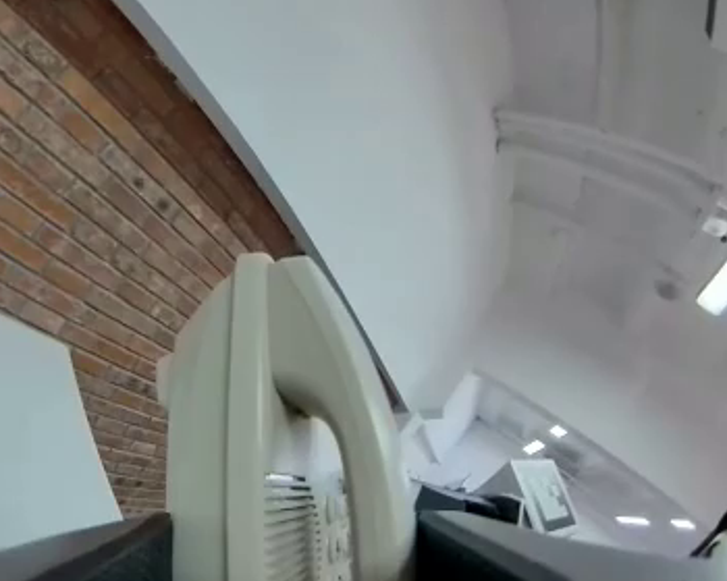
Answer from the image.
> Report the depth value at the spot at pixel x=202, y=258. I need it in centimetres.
That's 85.8 cm.
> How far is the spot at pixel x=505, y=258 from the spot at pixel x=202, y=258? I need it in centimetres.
I get 283.0 cm.
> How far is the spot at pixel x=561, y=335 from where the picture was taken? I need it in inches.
That's 115.6 in.
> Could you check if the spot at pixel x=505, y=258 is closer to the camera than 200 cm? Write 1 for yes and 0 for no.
0
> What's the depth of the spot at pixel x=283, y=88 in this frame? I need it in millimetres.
728 mm from the camera.
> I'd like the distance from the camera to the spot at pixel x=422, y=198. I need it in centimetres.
About 142.9 cm from the camera.
